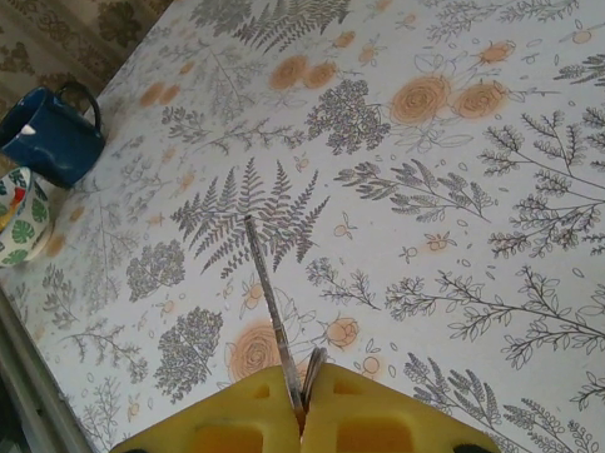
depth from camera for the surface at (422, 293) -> roughly 25.4 cm
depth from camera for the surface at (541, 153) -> roughly 25.5 cm
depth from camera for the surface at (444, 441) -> roughly 6.5 cm
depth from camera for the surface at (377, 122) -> roughly 33.4 cm
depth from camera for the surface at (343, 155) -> roughly 33.7 cm
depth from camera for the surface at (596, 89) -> roughly 25.5 cm
